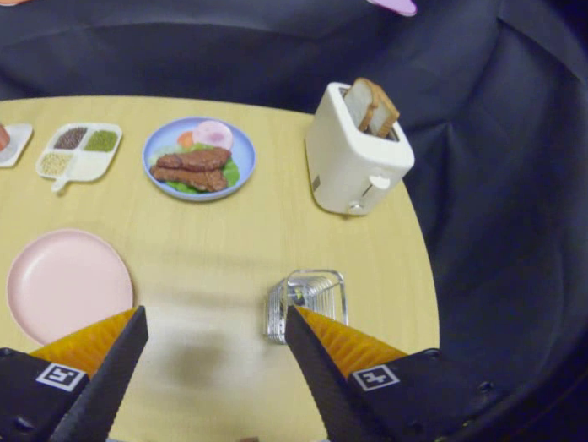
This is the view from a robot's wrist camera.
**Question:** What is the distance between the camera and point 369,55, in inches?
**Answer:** It's roughly 23.0 in from the lens.

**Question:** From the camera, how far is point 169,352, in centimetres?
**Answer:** It's 29.0 cm away.

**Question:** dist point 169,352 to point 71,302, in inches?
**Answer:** Somewhere around 6.2 in.

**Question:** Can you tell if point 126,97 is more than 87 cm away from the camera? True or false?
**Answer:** False

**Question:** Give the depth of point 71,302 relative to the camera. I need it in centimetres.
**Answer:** It's 26.3 cm away.

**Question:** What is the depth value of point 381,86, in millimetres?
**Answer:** 679 mm or so.

